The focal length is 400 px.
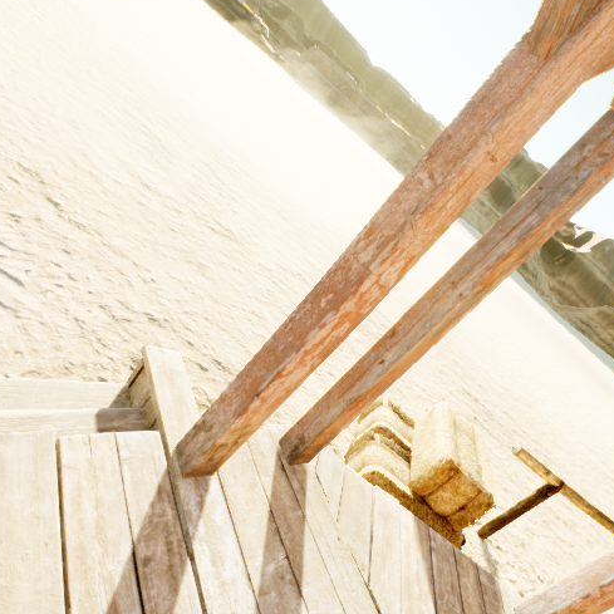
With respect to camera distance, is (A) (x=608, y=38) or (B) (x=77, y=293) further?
(B) (x=77, y=293)

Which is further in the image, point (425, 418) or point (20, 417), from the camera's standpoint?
point (425, 418)

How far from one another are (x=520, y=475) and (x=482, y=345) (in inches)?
222

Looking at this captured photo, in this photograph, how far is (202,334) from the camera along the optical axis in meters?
3.66

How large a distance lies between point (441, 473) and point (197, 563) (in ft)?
6.25

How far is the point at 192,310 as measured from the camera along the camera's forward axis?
12.6 ft

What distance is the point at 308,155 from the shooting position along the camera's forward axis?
1675cm

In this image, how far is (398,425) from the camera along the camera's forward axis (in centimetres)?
376

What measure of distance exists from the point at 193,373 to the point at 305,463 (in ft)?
3.88

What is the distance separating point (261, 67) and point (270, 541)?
51.8 metres

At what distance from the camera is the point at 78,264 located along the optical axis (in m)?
3.34

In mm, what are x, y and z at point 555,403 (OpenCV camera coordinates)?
(7492, 2895, 11672)

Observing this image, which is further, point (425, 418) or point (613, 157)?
point (425, 418)

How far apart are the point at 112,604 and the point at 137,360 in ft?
5.61

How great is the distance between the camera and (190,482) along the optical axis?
79.5 inches

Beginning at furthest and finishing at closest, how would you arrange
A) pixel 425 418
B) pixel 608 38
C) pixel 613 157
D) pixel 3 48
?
pixel 3 48
pixel 425 418
pixel 613 157
pixel 608 38

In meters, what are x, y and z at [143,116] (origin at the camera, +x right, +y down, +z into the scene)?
(-2.77, -3.28, 7.03)

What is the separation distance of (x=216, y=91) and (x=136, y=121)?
836 cm

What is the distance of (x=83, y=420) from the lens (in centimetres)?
210

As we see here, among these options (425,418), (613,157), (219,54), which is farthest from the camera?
(219,54)

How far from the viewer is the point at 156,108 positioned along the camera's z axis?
7819 millimetres

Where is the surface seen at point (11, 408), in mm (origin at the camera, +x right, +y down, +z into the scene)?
(-1433, 495, 2061)

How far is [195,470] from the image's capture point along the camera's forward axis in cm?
200
